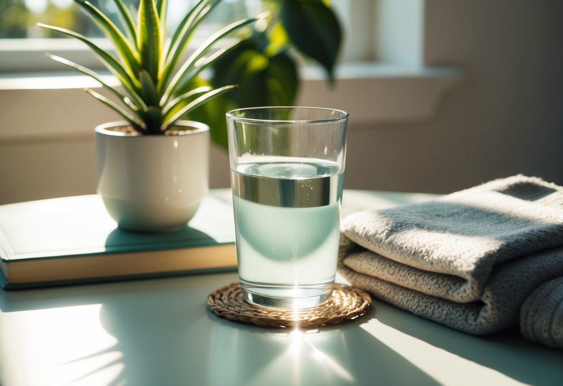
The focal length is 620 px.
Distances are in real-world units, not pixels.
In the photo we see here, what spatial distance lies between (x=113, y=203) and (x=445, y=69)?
119 centimetres

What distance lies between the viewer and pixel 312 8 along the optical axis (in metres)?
1.24

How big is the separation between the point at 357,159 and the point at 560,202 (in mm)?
1037

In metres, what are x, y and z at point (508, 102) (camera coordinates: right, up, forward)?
(0.63, 0.25, 1.73)

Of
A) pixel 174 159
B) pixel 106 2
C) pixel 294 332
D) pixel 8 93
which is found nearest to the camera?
pixel 294 332

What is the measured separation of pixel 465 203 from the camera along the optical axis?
0.60m

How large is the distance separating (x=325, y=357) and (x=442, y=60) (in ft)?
4.40

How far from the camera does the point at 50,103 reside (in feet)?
4.18

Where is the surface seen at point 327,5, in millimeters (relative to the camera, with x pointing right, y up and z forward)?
(93, 380, 1254)

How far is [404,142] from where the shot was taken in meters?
1.66

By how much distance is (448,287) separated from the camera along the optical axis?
1.49 feet

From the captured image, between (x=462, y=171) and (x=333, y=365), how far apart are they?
55.7 inches

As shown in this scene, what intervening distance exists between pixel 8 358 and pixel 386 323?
0.91 feet

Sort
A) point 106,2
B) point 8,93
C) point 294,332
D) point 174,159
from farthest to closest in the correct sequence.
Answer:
point 106,2 > point 8,93 > point 174,159 > point 294,332

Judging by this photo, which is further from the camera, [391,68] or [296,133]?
[391,68]

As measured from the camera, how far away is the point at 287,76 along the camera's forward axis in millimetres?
1255

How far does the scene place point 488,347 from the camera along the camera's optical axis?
0.44 metres

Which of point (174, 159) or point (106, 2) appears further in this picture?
point (106, 2)

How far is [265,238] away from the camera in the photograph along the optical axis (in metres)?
0.48

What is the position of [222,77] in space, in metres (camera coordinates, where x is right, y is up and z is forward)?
(-0.12, 0.24, 1.27)

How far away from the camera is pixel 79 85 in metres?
1.30

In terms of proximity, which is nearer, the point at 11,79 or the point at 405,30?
the point at 11,79

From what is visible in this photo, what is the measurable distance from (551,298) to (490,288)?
0.13 feet
